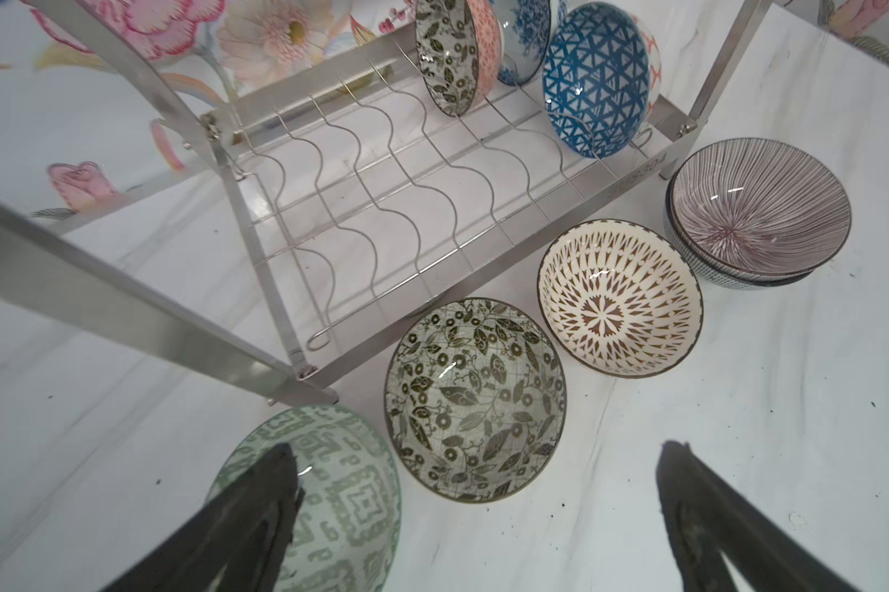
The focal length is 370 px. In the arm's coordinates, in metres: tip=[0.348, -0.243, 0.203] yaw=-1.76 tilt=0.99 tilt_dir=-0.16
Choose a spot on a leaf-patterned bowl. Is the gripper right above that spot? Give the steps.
Leaf-patterned bowl: at (475, 399)
Where the gripper would land: (488, 477)
Gap right in the image: about -0.008 m
Gap up in the image: about 0.049 m
Image right, in the arm's axes = (cos(yaw), sin(yaw)) = (cos(-1.76), sin(-1.76)) = (-0.188, -0.982)
Image up, in the arm's axes = (-sin(yaw), cos(yaw)) = (0.982, -0.188)
Move = gap right * image right + gap up * image up = -0.008 * (-0.188, -0.982) + 0.049 * (0.982, -0.188) = (0.050, -0.001) m
Goal = tip + move = (0.348, -0.243) + (0.050, -0.001) = (0.398, -0.244) m
Distance to move = sqrt(0.050^2 + (-0.001)^2) = 0.050 m
Lined up (within 0.02 m)? 0.050 >= 0.02, so no
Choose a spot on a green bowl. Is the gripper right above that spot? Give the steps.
Green bowl: at (350, 482)
Where the gripper would land: (488, 477)
Gap right in the image: about -0.097 m
Gap up in the image: about -0.001 m
Image right, in the arm's axes = (cos(yaw), sin(yaw)) = (cos(-1.76), sin(-1.76)) = (-0.188, -0.982)
Image up, in the arm's axes = (-sin(yaw), cos(yaw)) = (0.982, -0.188)
Move = gap right * image right + gap up * image up = -0.097 * (-0.188, -0.982) + (-0.001) * (0.982, -0.188) = (0.017, 0.095) m
Goal = tip + move = (0.348, -0.243) + (0.017, 0.095) = (0.365, -0.148) m
Distance to move = sqrt(0.017^2 + 0.095^2) = 0.097 m
Lined up (within 0.02 m)? 0.097 >= 0.02, so no
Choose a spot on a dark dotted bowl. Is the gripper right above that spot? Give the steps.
Dark dotted bowl: at (697, 263)
Where the gripper would land: (488, 477)
Gap right in the image: about 0.159 m
Gap up in the image: about 0.127 m
Image right, in the arm's axes = (cos(yaw), sin(yaw)) = (cos(-1.76), sin(-1.76)) = (-0.188, -0.982)
Image up, in the arm's axes = (-sin(yaw), cos(yaw)) = (0.982, -0.188)
Move = gap right * image right + gap up * image up = 0.159 * (-0.188, -0.982) + 0.127 * (0.982, -0.188) = (0.095, -0.180) m
Goal = tip + move = (0.348, -0.243) + (0.095, -0.180) = (0.443, -0.423) m
Distance to move = sqrt(0.095^2 + (-0.180)^2) = 0.204 m
Lined up (within 0.02 m)? 0.204 >= 0.02, so no
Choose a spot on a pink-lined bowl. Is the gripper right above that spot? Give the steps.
Pink-lined bowl: at (759, 209)
Where the gripper would land: (488, 477)
Gap right in the image: about 0.233 m
Gap up in the image: about 0.180 m
Image right, in the arm's axes = (cos(yaw), sin(yaw)) = (cos(-1.76), sin(-1.76)) = (-0.188, -0.982)
Image up, in the arm's axes = (-sin(yaw), cos(yaw)) = (0.982, -0.188)
Move = gap right * image right + gap up * image up = 0.233 * (-0.188, -0.982) + 0.180 * (0.982, -0.188) = (0.133, -0.263) m
Goal = tip + move = (0.348, -0.243) + (0.133, -0.263) = (0.481, -0.506) m
Distance to move = sqrt(0.133^2 + (-0.263)^2) = 0.295 m
Lined up (within 0.02 m)? 0.295 >= 0.02, so no
